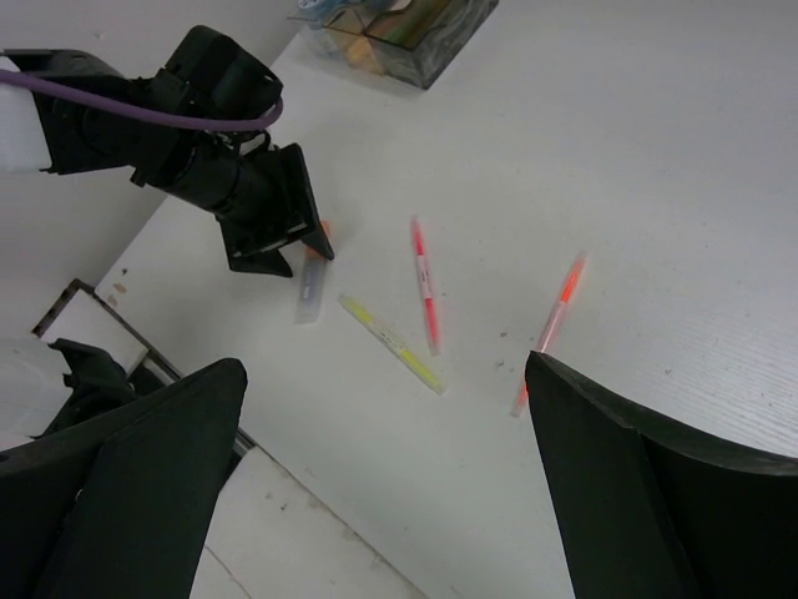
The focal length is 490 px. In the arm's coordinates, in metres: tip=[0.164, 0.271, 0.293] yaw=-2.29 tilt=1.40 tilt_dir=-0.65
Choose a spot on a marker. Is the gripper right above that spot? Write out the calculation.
Marker: pixel (422, 267)
Where the gripper would land: (529, 491)
Error right in the picture: about -0.074 m
Error up in the picture: about 0.208 m
Picture right, in the arm's axes = (cos(yaw), sin(yaw)) = (cos(-2.29), sin(-2.29)) = (-0.659, -0.752)
Picture up, in the arm's axes = (-sin(yaw), cos(yaw)) = (0.752, -0.659)
Move = error right * picture right + error up * picture up = -0.074 * (-0.659, -0.752) + 0.208 * (0.752, -0.659) = (0.205, -0.081) m
Target = tip + move = (0.164, 0.271) + (0.205, -0.081) = (0.369, 0.190) m
Distance to move = sqrt(0.205^2 + (-0.081)^2) = 0.220 m
Lined up (within 0.02 m)? 0.220 >= 0.02, so no
